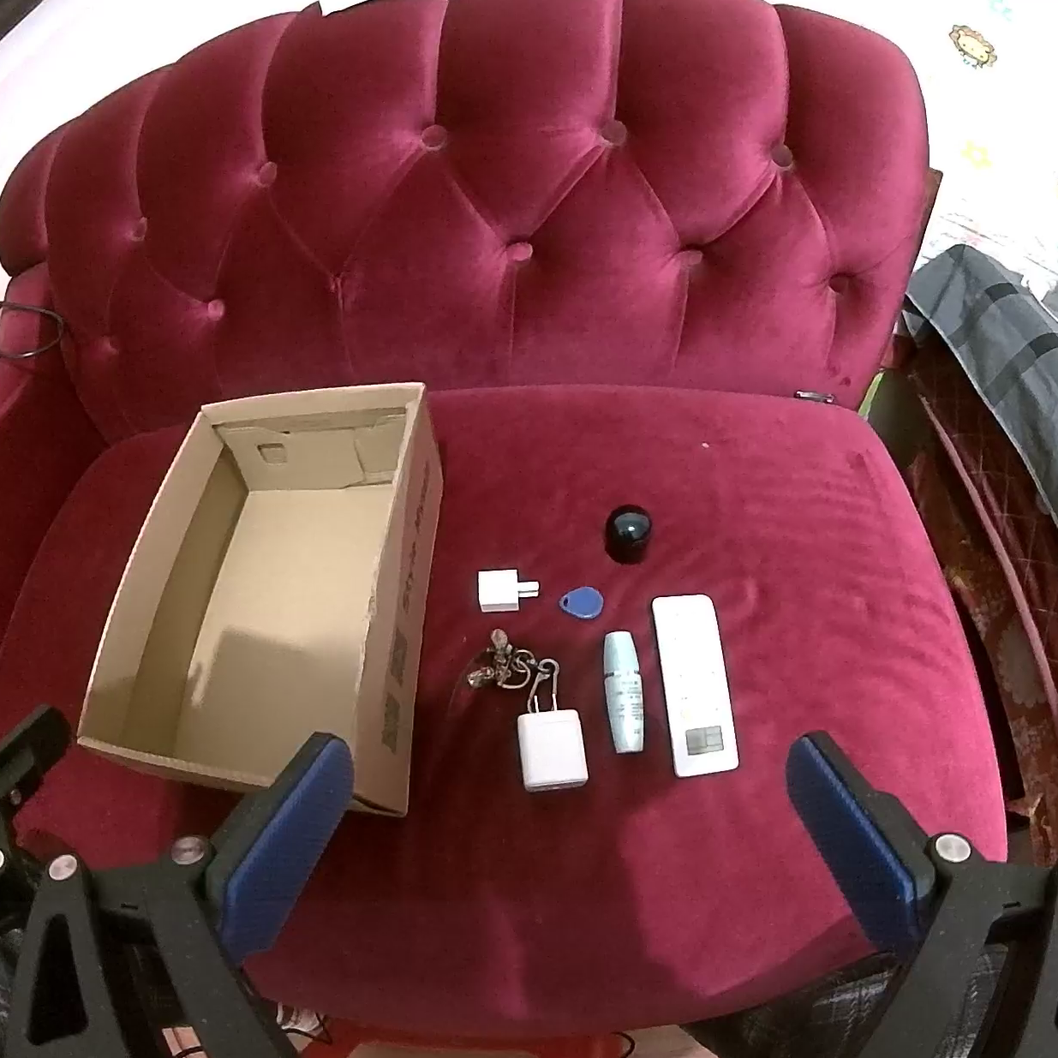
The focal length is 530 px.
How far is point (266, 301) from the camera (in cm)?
44.6
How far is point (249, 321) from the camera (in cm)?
46.0
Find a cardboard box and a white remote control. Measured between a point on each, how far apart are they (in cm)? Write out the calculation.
Cardboard box: at (266, 613), depth: about 39.4 cm
White remote control: at (685, 622), depth: about 39.2 cm
Difference across the image: about 34.4 cm
Depth difference = 39.4 - 39.2 = 0.2 cm
Straight-line distance = sqrt(difference across the image^2 + depth difference^2) = sqrt(34.4^2 + 0.2^2) = 34.4 cm
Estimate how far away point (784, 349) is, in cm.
53.5
